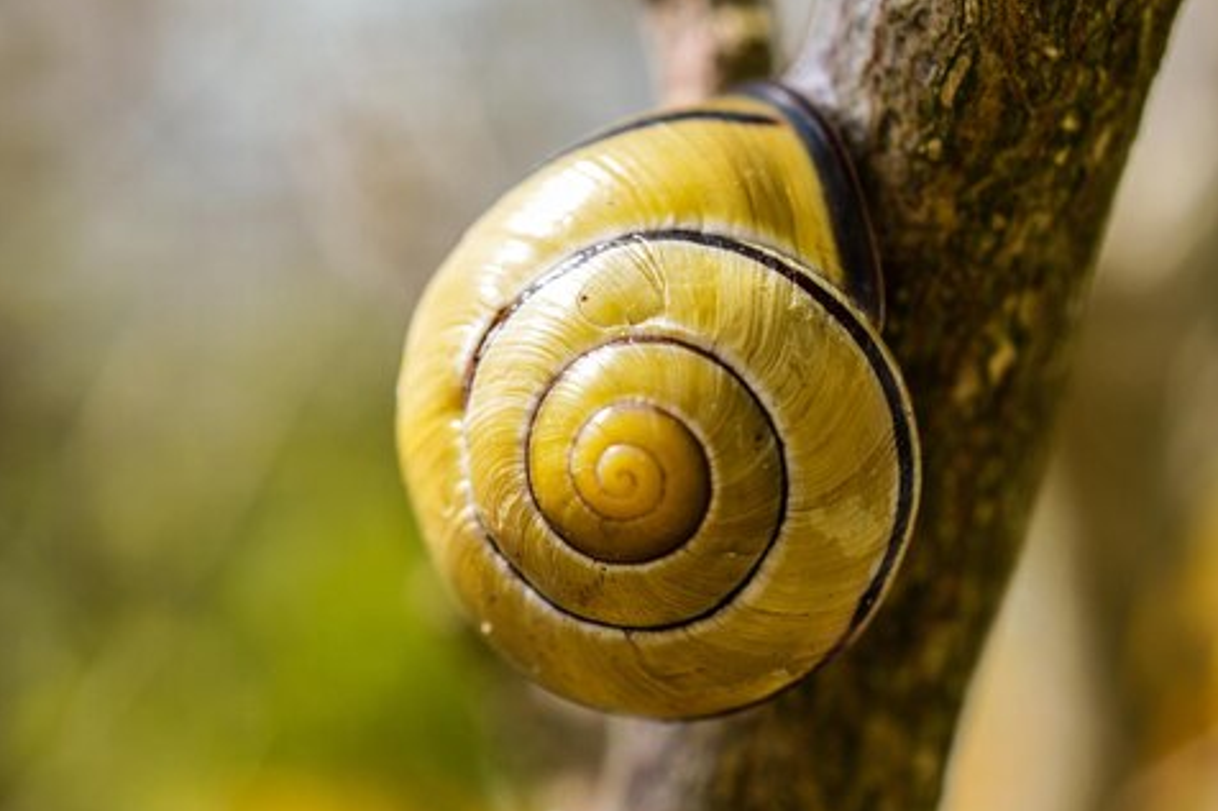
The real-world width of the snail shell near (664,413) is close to 0.8in.
